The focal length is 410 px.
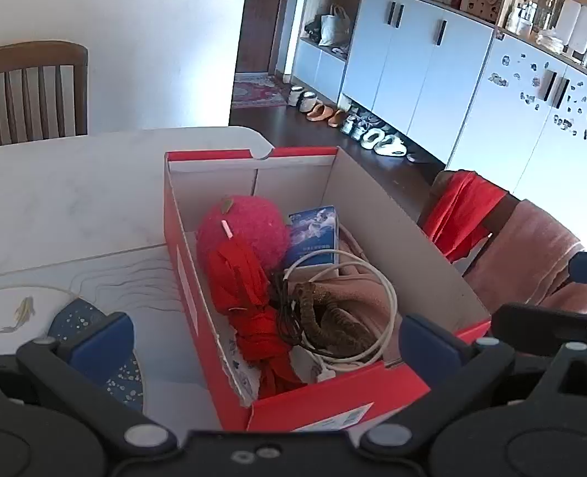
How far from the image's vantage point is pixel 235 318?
0.337m

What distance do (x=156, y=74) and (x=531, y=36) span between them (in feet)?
5.495

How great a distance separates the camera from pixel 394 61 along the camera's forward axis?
86.06 inches

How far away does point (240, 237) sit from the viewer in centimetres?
36.0

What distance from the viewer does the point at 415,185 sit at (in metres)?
2.194

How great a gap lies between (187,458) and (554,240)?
65.9cm

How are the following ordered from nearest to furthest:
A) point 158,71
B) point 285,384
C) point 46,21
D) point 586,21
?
point 285,384 → point 46,21 → point 158,71 → point 586,21

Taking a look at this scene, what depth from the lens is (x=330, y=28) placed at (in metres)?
2.680

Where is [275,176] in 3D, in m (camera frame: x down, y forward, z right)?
(-0.071, 0.462, -0.020)

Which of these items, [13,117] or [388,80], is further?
[388,80]

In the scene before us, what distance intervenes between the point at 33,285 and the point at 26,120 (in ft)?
3.044

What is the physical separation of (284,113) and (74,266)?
2445 mm

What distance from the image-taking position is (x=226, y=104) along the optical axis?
1.440m

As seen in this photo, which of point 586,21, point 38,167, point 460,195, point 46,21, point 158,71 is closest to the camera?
point 38,167

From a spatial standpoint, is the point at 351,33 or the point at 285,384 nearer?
the point at 285,384

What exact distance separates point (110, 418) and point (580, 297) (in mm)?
629

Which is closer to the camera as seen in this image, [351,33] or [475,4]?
[475,4]

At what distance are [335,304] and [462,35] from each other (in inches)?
76.10

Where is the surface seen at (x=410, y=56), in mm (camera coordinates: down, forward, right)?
(-1005, 2064, 665)

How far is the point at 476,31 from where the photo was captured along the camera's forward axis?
1.677m

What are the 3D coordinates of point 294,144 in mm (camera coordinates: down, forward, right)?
(-542, 2336, 7)

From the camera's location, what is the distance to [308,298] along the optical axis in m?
0.337

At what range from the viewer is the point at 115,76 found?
115.0 cm
